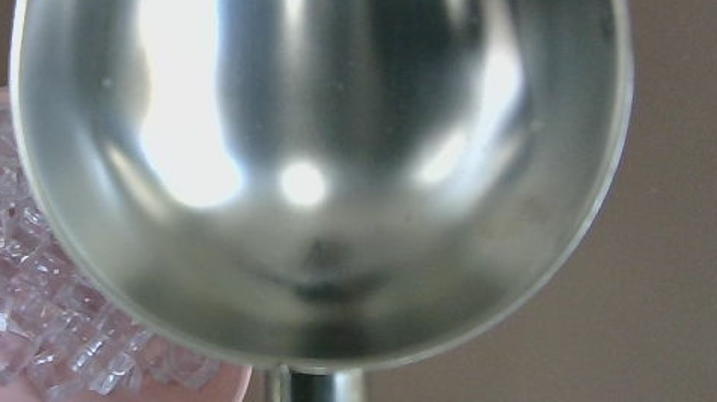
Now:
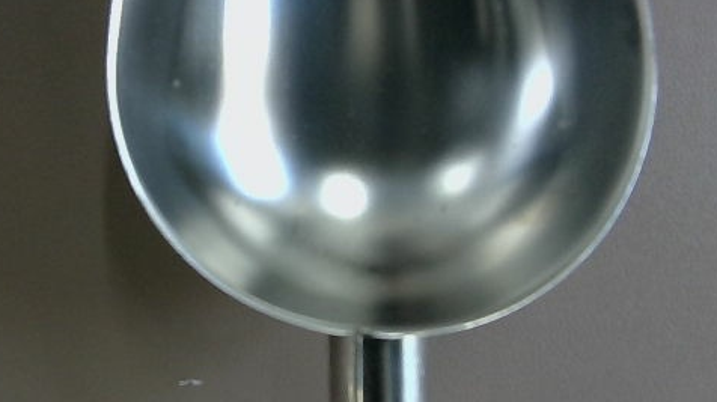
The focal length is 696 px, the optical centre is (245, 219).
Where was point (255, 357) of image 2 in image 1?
out of view
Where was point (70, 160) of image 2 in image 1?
out of view
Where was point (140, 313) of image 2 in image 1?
out of view
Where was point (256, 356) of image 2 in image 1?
out of view
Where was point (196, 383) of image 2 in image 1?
out of view
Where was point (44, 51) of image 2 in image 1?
out of view
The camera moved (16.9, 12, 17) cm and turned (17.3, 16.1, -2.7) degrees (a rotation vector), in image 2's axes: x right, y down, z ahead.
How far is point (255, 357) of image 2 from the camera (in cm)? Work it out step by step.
In image 1: out of view, so can't triangulate
Depth by eye: about 17.7 cm
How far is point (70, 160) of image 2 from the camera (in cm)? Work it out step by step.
In image 1: out of view, so can't triangulate
Depth by eye: about 16.9 cm
